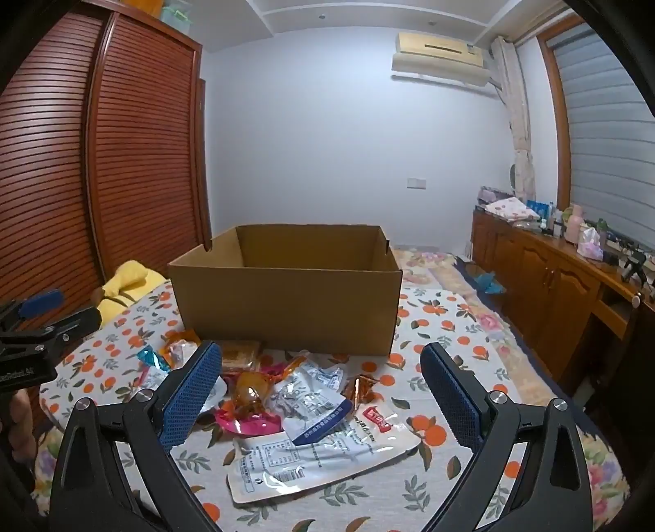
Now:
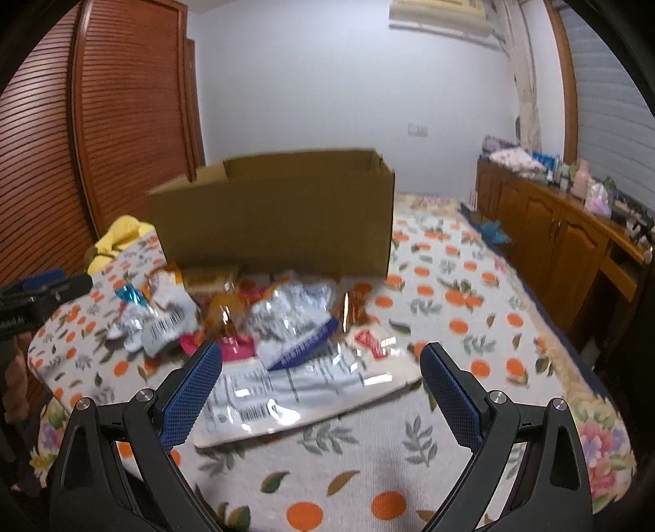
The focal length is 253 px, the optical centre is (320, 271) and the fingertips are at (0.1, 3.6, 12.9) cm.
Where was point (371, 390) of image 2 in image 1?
[378, 457]
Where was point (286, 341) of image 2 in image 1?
[308, 419]
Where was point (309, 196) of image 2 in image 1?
[326, 289]
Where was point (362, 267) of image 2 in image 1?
[368, 349]
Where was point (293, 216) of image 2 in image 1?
[310, 305]
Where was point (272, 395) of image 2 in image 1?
[299, 463]
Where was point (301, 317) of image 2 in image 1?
[319, 398]
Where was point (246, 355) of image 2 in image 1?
[274, 430]
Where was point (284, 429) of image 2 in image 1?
[309, 488]
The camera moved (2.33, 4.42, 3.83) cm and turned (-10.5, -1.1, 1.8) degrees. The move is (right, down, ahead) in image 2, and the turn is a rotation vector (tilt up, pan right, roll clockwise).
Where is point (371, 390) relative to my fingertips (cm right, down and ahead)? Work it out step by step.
In image 1: (378, 457)
Lens distortion: too large to triangulate
Depth by eye: about 15.9 cm
Right of the camera: about 3.5 cm
Down from the camera: about 8.3 cm
From the fingertips = (right, down, depth) - fingertips = (3.5, 8.3, 15.9) - (0.1, 3.6, 12.9) = (3.4, 4.7, 3.0) cm
Between the fingers? no
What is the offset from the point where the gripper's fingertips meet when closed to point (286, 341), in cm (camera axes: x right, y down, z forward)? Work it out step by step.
In image 1: (308, 419)
Lens distortion: large, but it mostly cancels out here
Without the rotation = (308, 419) rotated by (10.5, 1.1, -1.8) degrees = (317, 362)
Parallax in x = 317 - 286 = 31 px
Pixels from centre = 317 - 320 = -3 px
Depth = (focal length * move right - pixels from centre * move ahead) / parallax = (253 * 2.33 - (-3) * 3.83) / 31 = (589.49 - (-11.49)) / 31 = 600.98 / 31 = 19.4 cm
Right of the camera: about -2.7 cm
Down from the camera: about 5.6 cm
From the fingertips = (right, down, depth) - fingertips = (-2.7, 5.6, 19.4) - (0.1, 3.6, 12.9) = (-2.8, 2.0, 6.5) cm
Between the fingers? no
